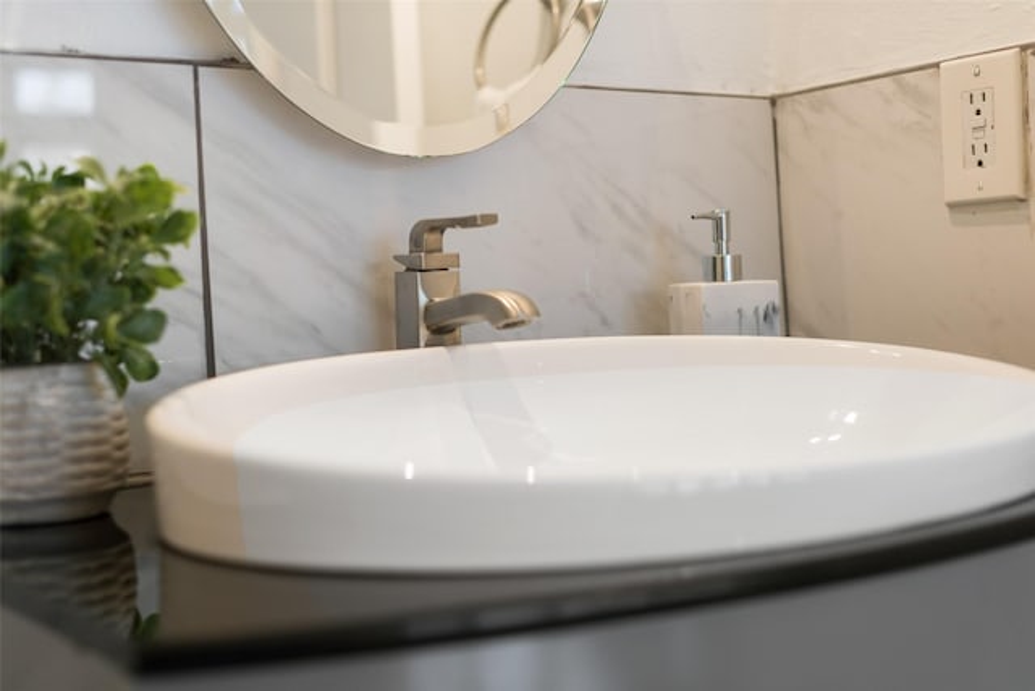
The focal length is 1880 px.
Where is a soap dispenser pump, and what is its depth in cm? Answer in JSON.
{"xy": [723, 293], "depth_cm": 150.5}
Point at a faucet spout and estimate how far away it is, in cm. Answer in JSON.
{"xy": [479, 311], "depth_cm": 129.6}
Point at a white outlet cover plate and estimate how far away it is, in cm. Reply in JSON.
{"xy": [998, 128], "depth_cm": 150.5}
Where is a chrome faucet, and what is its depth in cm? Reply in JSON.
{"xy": [442, 292], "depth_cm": 138.4}
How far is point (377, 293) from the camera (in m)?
1.452
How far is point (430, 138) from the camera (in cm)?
146.3
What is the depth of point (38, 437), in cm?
113.8
